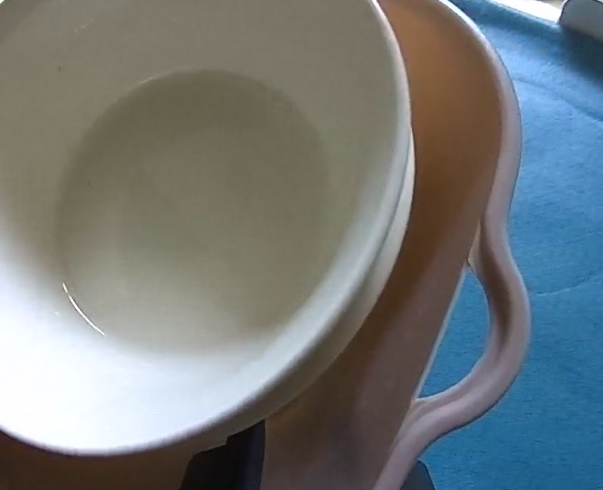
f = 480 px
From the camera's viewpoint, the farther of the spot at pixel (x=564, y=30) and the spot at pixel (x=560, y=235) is the spot at pixel (x=564, y=30).
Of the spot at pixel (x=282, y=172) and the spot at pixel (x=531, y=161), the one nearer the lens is the spot at pixel (x=282, y=172).
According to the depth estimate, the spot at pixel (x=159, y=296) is 0.125m from the camera.
